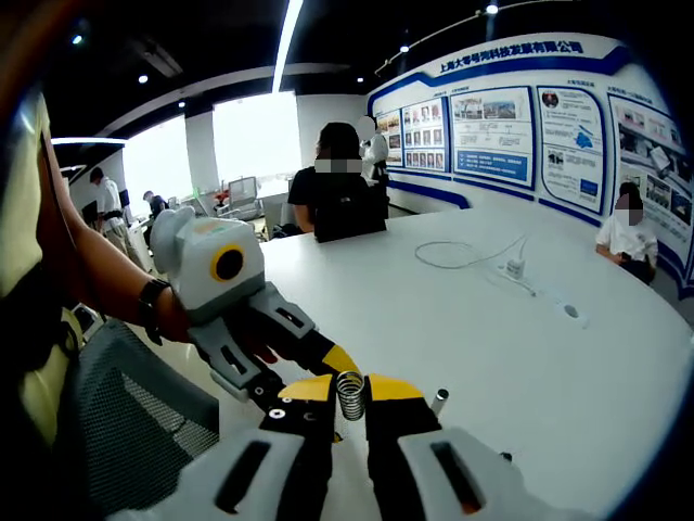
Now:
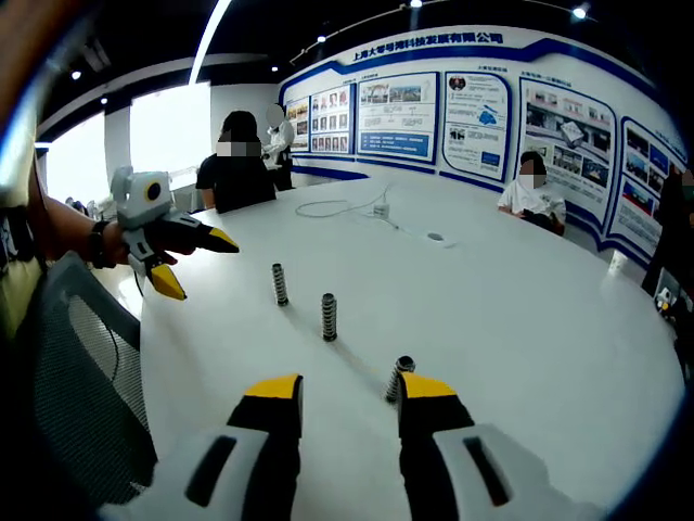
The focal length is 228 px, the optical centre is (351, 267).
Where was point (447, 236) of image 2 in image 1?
[580, 309]
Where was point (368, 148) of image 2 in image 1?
[465, 167]
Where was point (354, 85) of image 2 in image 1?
[445, 98]
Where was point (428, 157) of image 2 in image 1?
[527, 182]
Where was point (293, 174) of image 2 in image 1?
[388, 189]
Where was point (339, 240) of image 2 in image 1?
[479, 312]
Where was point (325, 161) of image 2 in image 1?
[421, 177]
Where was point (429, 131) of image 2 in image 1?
[528, 153]
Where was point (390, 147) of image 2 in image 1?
[488, 167]
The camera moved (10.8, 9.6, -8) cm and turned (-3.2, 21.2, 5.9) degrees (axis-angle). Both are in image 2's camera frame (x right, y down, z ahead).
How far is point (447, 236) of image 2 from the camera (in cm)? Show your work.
Same point in image 1: (580, 309)
Lens distortion: too large to triangulate
Depth: about 51.5 cm
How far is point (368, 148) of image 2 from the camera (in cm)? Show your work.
Same point in image 1: (465, 167)
Lens distortion: too large to triangulate
Depth: about 269.4 cm
